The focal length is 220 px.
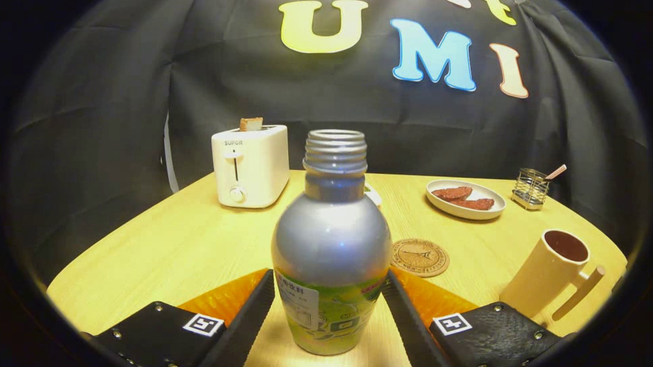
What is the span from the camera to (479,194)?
1.483ft

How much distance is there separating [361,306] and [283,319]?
126mm

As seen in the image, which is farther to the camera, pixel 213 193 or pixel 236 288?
pixel 213 193

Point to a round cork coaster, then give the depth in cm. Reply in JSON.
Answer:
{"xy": [420, 257], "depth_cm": 26.9}

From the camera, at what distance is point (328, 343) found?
0.383 ft

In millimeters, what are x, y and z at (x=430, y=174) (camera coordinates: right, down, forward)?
(367, -36, 720)

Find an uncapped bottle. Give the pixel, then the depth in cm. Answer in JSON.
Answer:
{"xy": [330, 251], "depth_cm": 8.9}

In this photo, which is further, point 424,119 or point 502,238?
point 424,119

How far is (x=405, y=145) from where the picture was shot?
68.4 centimetres

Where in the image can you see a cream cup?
(549,274)

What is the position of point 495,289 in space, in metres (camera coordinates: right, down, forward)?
(0.219, 0.158, 0.189)

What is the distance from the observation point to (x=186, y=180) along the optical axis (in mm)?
752

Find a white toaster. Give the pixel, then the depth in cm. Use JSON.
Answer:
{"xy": [250, 167], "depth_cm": 37.7}

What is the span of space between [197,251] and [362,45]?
0.75m

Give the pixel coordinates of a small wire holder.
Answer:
(529, 188)

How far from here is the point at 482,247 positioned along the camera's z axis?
0.28 m

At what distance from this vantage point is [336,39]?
0.56 meters

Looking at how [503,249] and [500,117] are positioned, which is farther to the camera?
[500,117]

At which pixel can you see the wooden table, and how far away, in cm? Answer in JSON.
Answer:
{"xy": [176, 251], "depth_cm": 26.7}

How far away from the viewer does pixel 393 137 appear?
2.215 feet

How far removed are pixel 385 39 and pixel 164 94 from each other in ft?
2.67

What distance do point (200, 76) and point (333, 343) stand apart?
0.87 metres

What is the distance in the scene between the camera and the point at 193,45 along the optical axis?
0.54m
